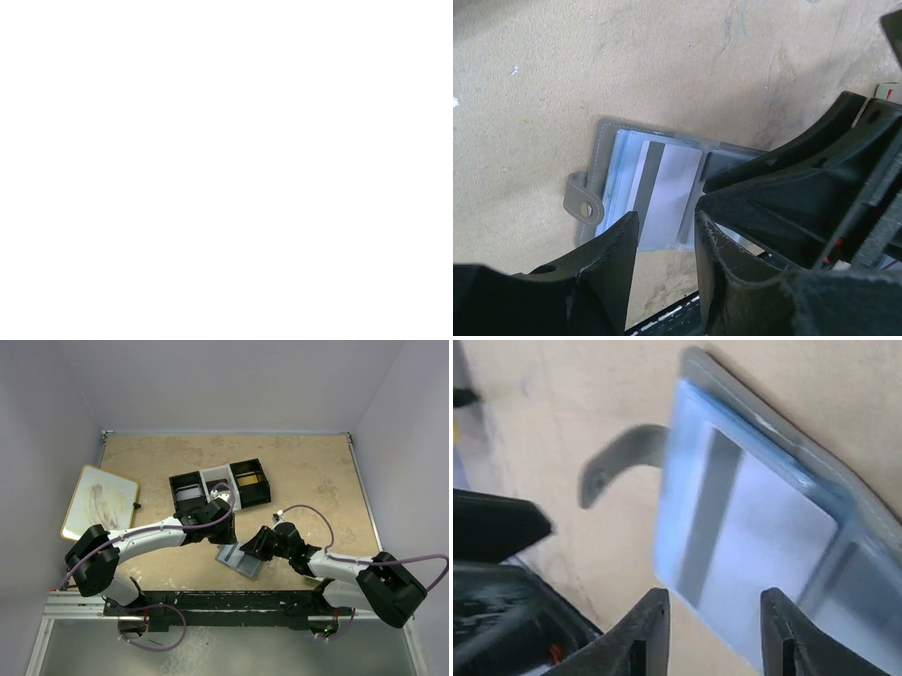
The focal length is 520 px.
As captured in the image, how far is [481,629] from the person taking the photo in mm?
139

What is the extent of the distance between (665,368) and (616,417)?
0.187 ft

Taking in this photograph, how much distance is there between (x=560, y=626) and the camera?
0.459 metres

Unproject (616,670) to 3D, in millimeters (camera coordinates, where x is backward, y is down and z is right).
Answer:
(-86, 27, -10)

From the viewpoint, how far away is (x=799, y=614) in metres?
0.117

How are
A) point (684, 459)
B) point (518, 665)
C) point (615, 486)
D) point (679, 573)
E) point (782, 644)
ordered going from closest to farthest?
point (782, 644)
point (684, 459)
point (679, 573)
point (615, 486)
point (518, 665)

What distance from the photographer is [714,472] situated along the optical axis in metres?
0.170

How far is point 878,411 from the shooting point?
0.128 metres

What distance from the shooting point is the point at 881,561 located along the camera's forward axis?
130 mm

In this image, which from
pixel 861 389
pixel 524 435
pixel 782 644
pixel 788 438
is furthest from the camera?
pixel 524 435

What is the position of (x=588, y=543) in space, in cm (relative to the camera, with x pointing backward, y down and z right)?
(-35.6, 2.4, -5.9)

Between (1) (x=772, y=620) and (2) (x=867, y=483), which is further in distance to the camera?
(2) (x=867, y=483)

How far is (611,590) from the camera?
346mm

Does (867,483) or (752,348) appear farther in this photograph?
(752,348)

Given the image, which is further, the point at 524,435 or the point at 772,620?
the point at 524,435

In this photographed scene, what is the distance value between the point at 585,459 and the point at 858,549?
0.204m

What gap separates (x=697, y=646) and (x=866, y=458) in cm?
15.5

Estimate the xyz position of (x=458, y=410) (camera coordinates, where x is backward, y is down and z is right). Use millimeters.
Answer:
(-583, -104, -234)

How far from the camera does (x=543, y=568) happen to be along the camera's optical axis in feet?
1.612

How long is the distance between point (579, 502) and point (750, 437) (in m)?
0.208

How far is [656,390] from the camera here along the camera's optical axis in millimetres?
218

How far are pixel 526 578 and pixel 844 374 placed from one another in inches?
3.87

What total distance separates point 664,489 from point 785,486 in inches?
2.63
